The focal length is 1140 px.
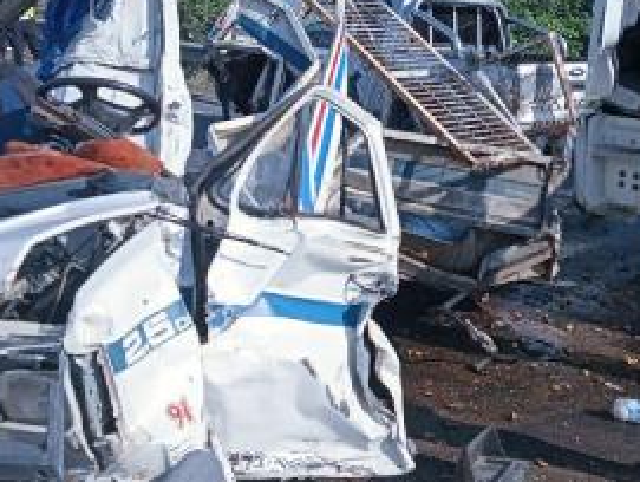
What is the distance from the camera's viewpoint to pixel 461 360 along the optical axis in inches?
228

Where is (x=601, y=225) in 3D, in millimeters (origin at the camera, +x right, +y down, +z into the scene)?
(2211, -119, 8819)

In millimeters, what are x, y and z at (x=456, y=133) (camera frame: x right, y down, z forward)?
(730, -573, 6020)

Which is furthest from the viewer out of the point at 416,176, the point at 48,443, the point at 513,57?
the point at 513,57

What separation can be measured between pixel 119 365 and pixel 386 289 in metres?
1.14

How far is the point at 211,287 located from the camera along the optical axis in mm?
3531

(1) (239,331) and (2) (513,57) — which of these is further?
(2) (513,57)

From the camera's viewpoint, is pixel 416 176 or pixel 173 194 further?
pixel 416 176

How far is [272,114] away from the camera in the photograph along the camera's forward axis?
3.77m

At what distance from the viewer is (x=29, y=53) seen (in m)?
6.04

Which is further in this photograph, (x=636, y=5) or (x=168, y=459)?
(x=636, y=5)

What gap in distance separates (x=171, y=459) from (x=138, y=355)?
0.32m

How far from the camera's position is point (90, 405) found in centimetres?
302

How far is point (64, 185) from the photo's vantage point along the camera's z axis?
3.47 metres

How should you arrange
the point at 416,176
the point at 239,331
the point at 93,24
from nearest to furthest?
the point at 239,331, the point at 93,24, the point at 416,176

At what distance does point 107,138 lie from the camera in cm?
421

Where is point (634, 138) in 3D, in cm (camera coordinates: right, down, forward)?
(172, -56, 609)

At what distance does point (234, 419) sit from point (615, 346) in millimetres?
3065

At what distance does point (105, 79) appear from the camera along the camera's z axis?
15.1ft

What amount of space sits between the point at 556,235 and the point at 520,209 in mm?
227

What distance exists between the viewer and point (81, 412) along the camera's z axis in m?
3.02

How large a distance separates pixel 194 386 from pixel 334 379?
23.5 inches

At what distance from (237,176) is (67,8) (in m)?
2.12
